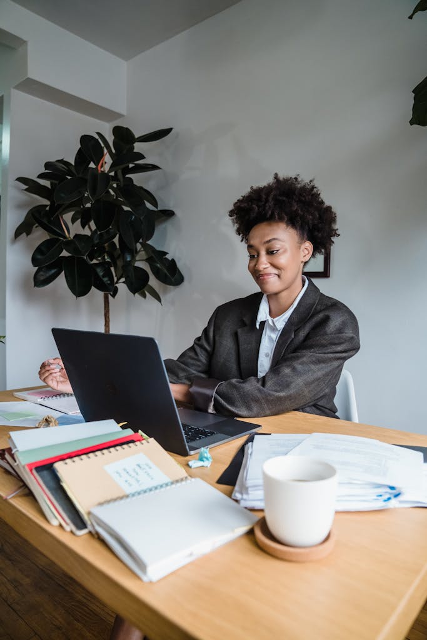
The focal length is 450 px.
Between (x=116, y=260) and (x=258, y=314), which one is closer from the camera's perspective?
(x=258, y=314)

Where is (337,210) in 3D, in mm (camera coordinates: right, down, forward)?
(630, -555, 2295)

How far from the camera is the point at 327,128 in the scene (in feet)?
7.64

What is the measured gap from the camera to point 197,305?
9.89 ft

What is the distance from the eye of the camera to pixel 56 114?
3314mm

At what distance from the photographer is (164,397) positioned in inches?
31.2

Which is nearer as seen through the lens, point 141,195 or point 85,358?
point 85,358

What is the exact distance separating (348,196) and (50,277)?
5.79 ft

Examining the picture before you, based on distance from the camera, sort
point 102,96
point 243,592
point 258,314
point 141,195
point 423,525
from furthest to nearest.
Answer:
point 102,96
point 141,195
point 258,314
point 423,525
point 243,592

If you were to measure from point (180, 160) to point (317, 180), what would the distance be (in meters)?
1.13

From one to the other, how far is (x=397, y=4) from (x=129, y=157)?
1.54m

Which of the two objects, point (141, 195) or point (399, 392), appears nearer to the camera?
point (399, 392)

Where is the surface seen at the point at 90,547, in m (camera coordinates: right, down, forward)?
(-0.15, 0.28, 0.55)

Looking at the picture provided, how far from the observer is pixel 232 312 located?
178 centimetres

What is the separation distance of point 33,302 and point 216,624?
315 cm

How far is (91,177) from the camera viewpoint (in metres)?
2.48

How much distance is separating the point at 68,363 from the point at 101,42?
305 cm

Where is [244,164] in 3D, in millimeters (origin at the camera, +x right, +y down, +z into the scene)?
(184, -934, 2711)

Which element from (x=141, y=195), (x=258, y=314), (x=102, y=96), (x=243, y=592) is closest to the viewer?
(x=243, y=592)

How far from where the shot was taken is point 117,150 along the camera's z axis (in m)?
2.77

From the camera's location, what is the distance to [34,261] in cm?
263

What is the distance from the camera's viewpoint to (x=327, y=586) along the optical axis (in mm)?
476

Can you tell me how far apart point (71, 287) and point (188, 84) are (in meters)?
1.59
